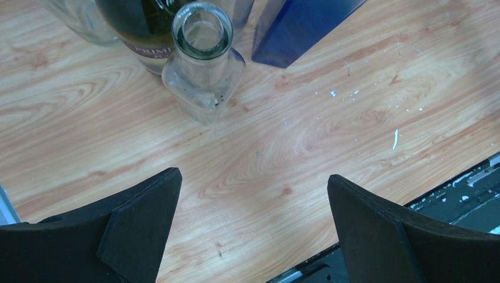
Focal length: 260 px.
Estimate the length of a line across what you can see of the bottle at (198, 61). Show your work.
Actual span ≈ 5.5 cm
Endpoints: (170, 55), (244, 71)
Span in the image = √((244 − 170)² + (71 − 55)²) = 76 px
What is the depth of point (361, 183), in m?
0.421
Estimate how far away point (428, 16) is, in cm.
43.9
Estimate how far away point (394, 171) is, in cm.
43.1
